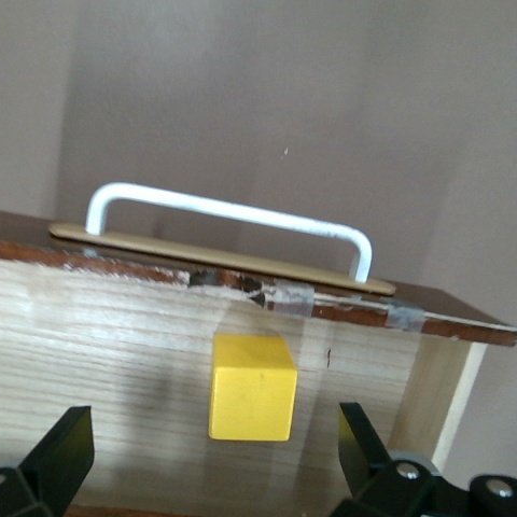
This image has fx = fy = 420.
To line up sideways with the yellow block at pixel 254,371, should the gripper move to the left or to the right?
right
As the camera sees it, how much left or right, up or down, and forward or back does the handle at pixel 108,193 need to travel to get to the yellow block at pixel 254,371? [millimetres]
80 to the right; 99 down; 9 forward
